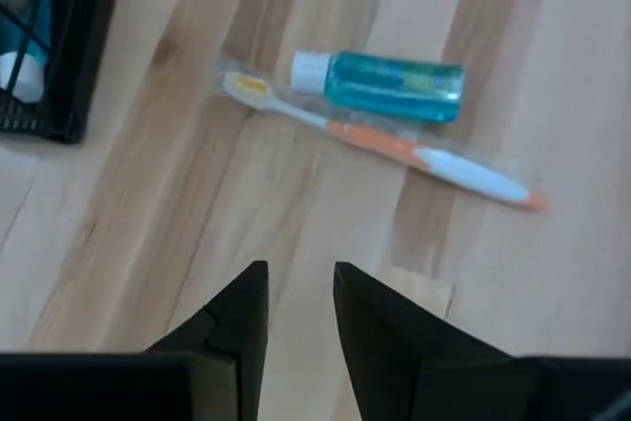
<question>How broad is the teal bottle at (386, 87)?
A) 2.9 centimetres B) 4.8 centimetres C) 1.8 centimetres</question>
<answer>A)</answer>
<question>Tell me the distance between the teal bottle at (386, 87) and the orange-and-white toothbrush at (248, 88).
A) 2.3 centimetres B) 1.2 centimetres C) 8.1 centimetres D) 4.3 centimetres</question>
<answer>C)</answer>
<question>What length does the teal bottle at (386, 87) have?
A) 9.0 centimetres B) 4.3 centimetres</question>
<answer>A)</answer>
